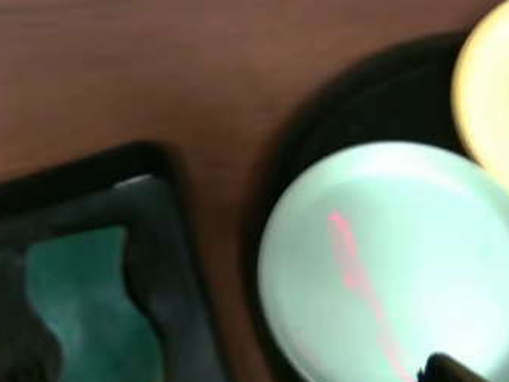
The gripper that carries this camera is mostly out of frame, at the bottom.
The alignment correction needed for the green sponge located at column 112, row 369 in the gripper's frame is 7 cm to the left and 15 cm down.
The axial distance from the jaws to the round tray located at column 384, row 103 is 31 cm.
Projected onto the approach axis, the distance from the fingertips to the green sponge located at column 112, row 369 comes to 15 cm.
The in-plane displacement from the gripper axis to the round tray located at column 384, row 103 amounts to 12 cm to the right and 3 cm down.
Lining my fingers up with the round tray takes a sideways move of 12 cm to the right.
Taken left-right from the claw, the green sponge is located 7 cm to the left.
